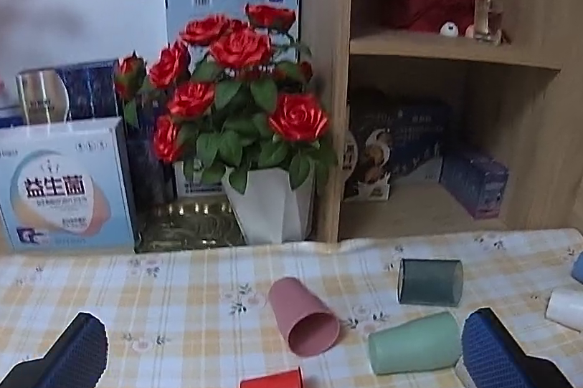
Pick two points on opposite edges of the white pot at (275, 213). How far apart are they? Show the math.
Real size: about 13.4 cm
Edge pixels: (232, 207), (311, 205)
Apparent size = sqrt((311 - 232)^2 + (207 - 205)^2) = 79 px
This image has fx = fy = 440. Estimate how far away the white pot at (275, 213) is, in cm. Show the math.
Depth = focal length * real size / apparent size = 440 * 13.4 / 79 = 74.6 cm
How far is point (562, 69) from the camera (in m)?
0.67
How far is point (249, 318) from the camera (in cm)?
60.8
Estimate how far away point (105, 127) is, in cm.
72.0
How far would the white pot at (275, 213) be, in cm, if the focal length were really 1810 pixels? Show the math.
Depth = focal length * real size / apparent size = 1810 * 13.4 / 79 = 307.0 cm
